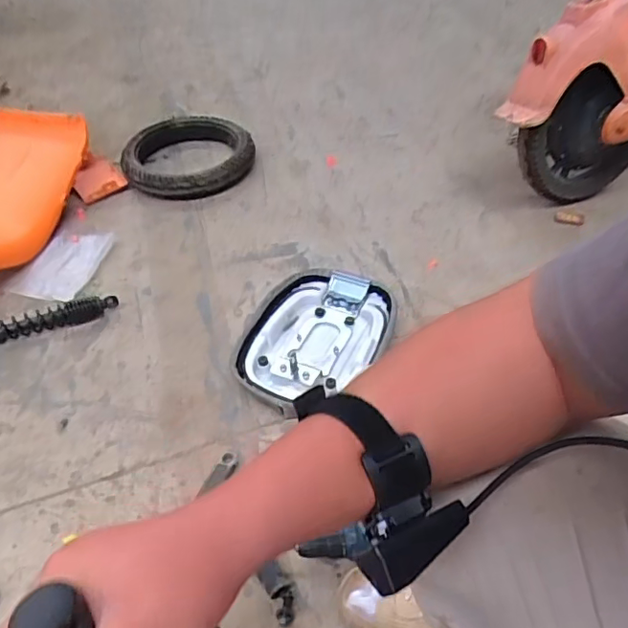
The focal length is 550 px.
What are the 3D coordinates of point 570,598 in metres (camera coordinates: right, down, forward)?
(0.184, 0.205, 0.369)

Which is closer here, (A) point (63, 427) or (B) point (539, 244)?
(A) point (63, 427)

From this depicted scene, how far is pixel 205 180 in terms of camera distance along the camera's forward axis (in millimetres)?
1444

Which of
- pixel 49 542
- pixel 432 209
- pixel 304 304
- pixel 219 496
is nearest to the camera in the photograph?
pixel 219 496

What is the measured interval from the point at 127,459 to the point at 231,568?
2.444ft

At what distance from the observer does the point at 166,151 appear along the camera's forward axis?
1643mm

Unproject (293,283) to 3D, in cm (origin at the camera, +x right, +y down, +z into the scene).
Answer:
(-4.4, -5.7, 116.0)

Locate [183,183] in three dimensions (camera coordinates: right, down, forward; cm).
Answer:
(-33.3, -32.3, 145.0)

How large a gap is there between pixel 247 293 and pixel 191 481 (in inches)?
18.55

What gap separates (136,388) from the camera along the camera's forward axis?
40.39 inches

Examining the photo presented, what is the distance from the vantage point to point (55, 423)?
980mm

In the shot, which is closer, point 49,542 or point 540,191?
point 49,542

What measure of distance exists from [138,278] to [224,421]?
1.468 feet

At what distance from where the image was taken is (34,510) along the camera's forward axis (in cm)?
83.1

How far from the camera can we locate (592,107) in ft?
4.209

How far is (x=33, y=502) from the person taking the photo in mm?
862

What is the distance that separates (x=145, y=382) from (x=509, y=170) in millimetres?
1079

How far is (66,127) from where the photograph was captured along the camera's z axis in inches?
56.33

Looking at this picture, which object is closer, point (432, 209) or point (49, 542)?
point (49, 542)

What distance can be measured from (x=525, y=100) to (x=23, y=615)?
132.3cm

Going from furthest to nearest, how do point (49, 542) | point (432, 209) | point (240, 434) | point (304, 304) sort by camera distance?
1. point (432, 209)
2. point (304, 304)
3. point (240, 434)
4. point (49, 542)

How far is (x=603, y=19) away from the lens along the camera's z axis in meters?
1.203

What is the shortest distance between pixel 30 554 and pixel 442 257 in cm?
103.2
